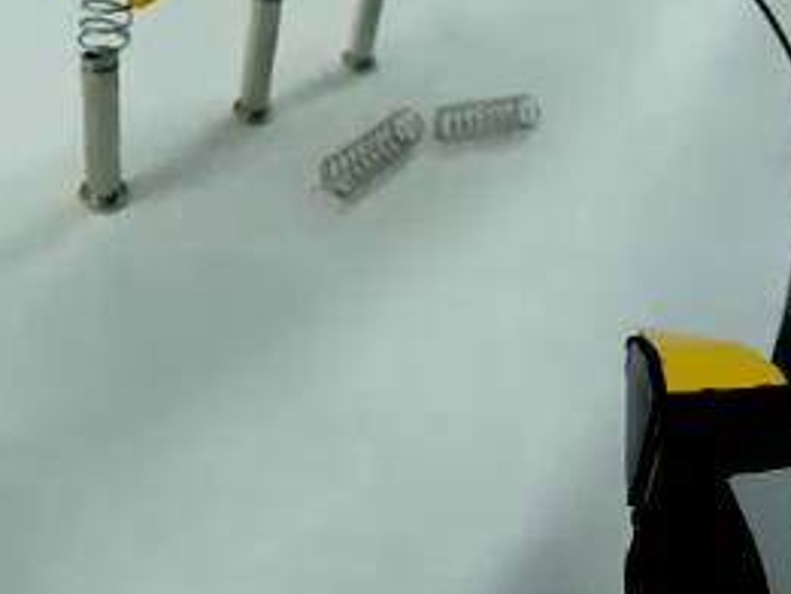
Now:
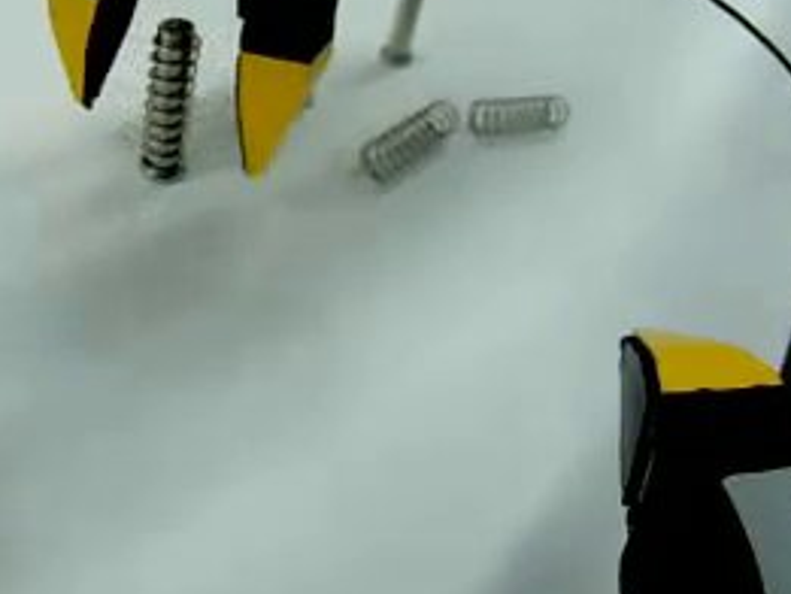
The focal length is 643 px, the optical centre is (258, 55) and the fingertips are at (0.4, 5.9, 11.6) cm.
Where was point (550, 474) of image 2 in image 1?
[543, 475]
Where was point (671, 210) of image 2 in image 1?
[649, 206]
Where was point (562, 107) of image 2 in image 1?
[532, 107]
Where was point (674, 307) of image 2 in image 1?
[656, 306]
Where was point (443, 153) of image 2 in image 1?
[409, 163]
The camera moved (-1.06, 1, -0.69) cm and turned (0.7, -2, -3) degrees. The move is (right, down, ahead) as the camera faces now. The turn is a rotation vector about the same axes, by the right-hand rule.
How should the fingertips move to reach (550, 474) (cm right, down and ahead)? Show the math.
Same point in image 1: (543, 475)
Lens distortion: too large to triangulate
Depth by eye ≈ 13.5 cm
Right of the camera ≈ 8.0 cm
Down from the camera ≈ 11.5 cm
Offset = (right, down, depth) - fingertips = (8.0, 11.5, 13.5) - (0.4, 5.9, 11.6) = (7.6, 5.6, 1.9) cm
Is that point where the fingertips would close? no
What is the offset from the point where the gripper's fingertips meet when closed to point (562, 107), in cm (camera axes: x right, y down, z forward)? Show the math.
Same point in image 1: (532, 107)
Lens distortion: noticeable, but triangulation still works here
Corrected for the turn = (532, 107) rotated by (-0.7, 2, 3) degrees = (556, 131)
Parallax in y = 131 - 107 = 24 px
Pixels from centre = 131 - 55 = 76 px
Depth = (focal length · move down - pixels from centre · move ahead) / parallax = (643 · 1 - 76 · (-0.69)) / 24 = (643 - (-52.44)) / 24 = 695.44 / 24 = 29.0 cm
Right of the camera ≈ 14.9 cm
Down from the camera ≈ 2.6 cm
Offset = (right, down, depth) - fingertips = (14.9, 2.6, 29.0) - (0.4, 5.9, 11.6) = (14.5, -3.3, 17.4) cm
Is that point where the fingertips would close? no
